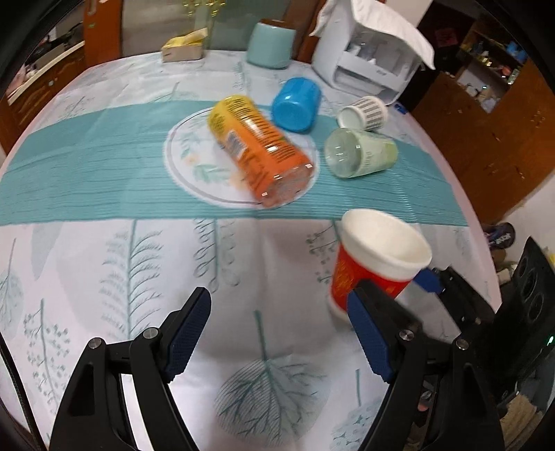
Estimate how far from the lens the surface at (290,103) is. 24.9 centimetres
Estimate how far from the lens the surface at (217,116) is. 19.9 centimetres
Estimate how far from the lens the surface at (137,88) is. 27.2 centimetres
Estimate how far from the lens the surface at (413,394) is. 4.0 centimetres
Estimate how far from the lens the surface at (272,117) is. 27.4 centimetres
